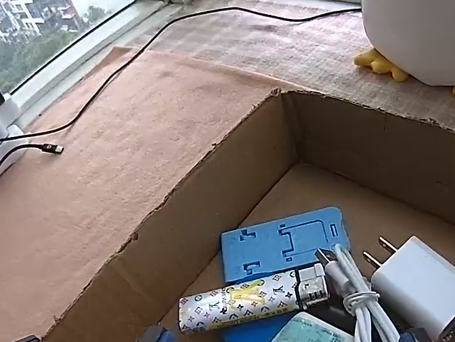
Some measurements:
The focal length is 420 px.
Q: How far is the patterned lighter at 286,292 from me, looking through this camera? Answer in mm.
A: 212 millimetres
